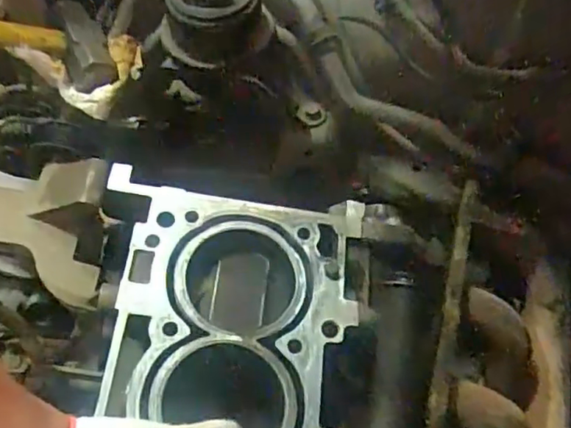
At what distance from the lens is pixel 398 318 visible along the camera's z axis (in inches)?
17.60

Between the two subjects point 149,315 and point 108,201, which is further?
point 108,201

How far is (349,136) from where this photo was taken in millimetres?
579

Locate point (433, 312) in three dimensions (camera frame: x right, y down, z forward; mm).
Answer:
(116, 79, 450)

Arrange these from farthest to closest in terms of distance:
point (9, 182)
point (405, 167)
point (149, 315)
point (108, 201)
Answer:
1. point (405, 167)
2. point (9, 182)
3. point (108, 201)
4. point (149, 315)

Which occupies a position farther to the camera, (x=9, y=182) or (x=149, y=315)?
(x=9, y=182)

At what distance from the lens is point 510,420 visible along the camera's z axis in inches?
17.13

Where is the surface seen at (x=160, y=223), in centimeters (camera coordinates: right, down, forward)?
(-9.8, 0.8, 44.0)

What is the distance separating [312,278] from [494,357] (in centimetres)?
18.7

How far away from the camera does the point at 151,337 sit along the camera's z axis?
0.402 m

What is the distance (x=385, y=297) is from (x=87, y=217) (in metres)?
0.246

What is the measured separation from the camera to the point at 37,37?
0.518 metres

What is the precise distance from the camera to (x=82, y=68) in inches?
21.04

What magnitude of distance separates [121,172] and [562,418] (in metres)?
0.451

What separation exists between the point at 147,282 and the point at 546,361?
1.212 ft

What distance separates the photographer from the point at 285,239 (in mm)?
454

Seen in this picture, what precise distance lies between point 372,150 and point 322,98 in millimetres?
86

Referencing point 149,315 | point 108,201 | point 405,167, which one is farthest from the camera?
point 405,167

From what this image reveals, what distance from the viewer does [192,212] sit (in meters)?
0.446

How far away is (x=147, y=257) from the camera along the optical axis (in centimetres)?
42.7

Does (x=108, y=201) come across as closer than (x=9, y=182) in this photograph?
Yes

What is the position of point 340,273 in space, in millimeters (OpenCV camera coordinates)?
(42, 47, 444)

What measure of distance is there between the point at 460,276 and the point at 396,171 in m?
0.182
